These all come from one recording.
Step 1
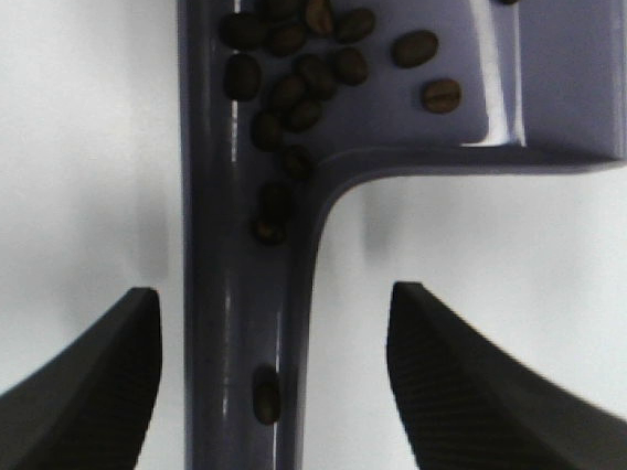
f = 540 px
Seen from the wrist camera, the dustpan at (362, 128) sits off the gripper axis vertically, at 3 centimetres up.
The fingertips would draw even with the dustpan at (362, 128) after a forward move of 4 centimetres.
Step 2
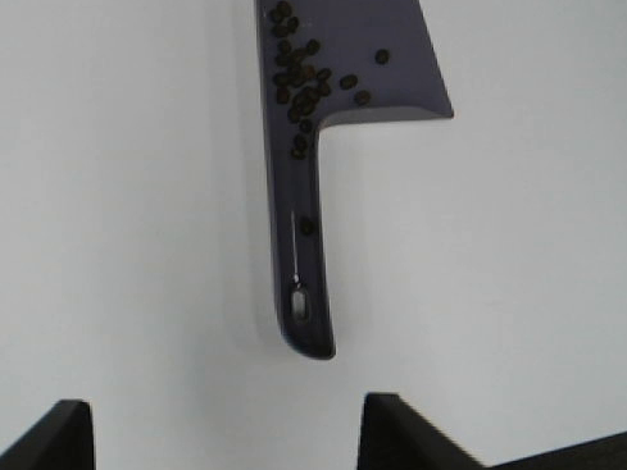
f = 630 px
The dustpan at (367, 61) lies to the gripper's right.
